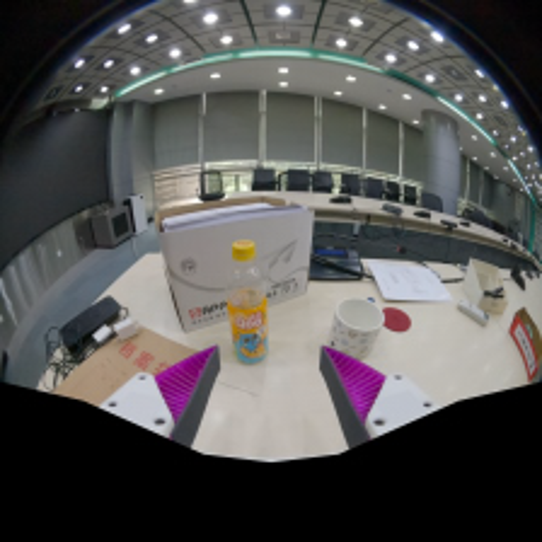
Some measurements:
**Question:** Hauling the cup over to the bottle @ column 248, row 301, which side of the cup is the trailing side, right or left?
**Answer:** Right

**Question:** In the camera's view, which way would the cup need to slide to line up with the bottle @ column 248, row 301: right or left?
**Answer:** Left

